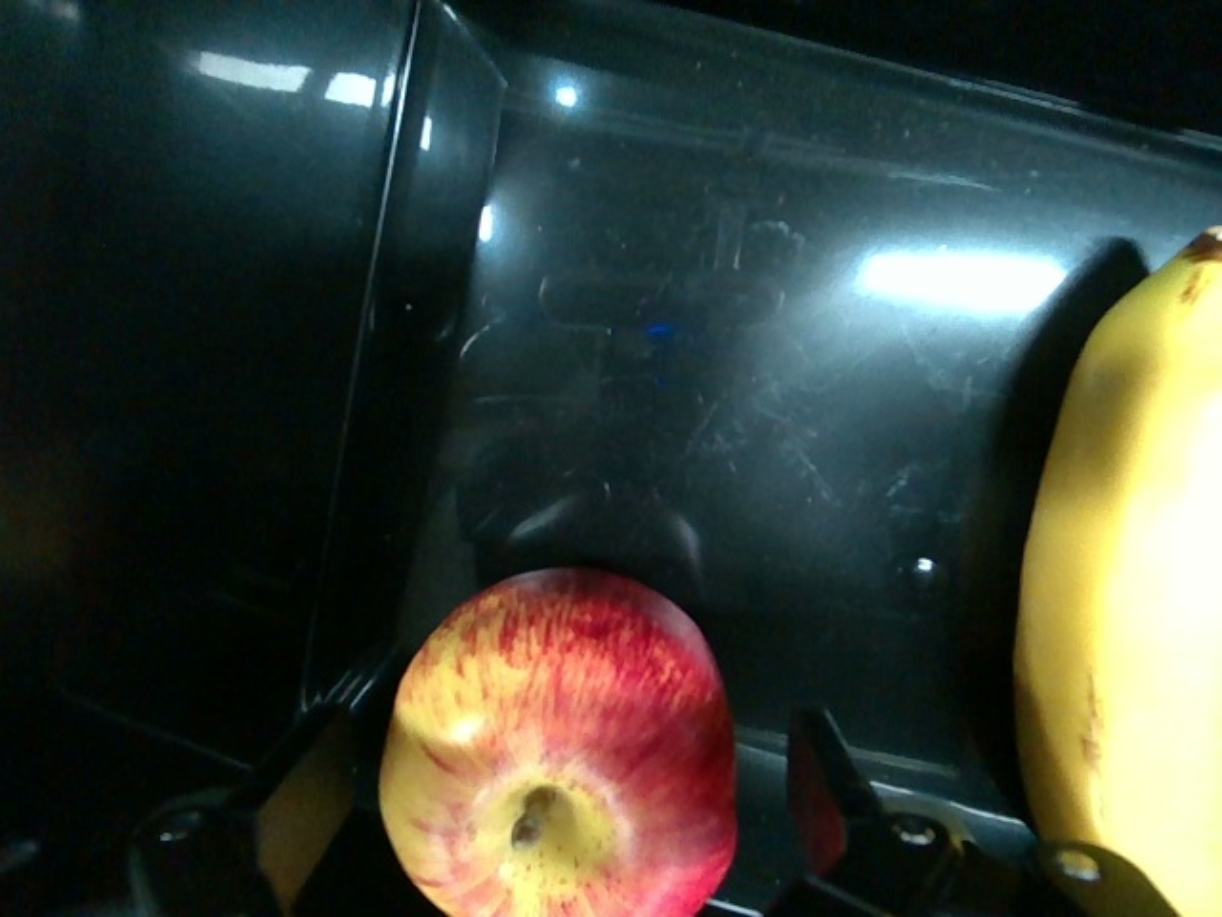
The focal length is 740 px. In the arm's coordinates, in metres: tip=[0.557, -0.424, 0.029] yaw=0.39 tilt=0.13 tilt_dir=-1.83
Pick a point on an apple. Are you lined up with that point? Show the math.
Apple: at (562, 744)
Spot straight below the gripper: (570, 746)
Error right in the picture ≈ 0.004 m
Error up in the picture ≈ 0.021 m
Picture right, in the arm's axes = (cos(yaw), sin(yaw)) = (cos(0.39), sin(0.39)) = (0.925, 0.380)
Picture up, in the arm's axes = (-sin(yaw), cos(yaw)) = (-0.380, 0.925)
Move = error right × picture right + error up × picture up = 0.004 × (0.925, 0.380) + 0.021 × (-0.380, 0.925) = (-0.004, 0.021) m
New position = tip + move = (0.557, -0.424) + (-0.004, 0.021) = (0.553, -0.403) m
Distance to move = √((-0.004)² + 0.021²) = 0.021 m
Lined up (within 0.02 m)? 0.021 ≥ 0.02, so no
